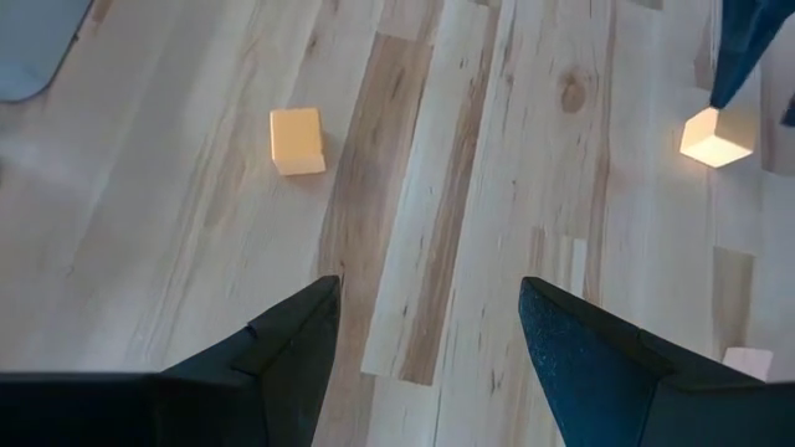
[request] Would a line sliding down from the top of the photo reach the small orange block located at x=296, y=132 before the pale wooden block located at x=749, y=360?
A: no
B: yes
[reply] B
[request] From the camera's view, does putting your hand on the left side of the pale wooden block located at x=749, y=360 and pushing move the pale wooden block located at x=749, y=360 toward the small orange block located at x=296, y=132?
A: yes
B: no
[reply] B
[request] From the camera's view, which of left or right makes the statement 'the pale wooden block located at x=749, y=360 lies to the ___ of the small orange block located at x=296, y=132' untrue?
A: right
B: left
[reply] B
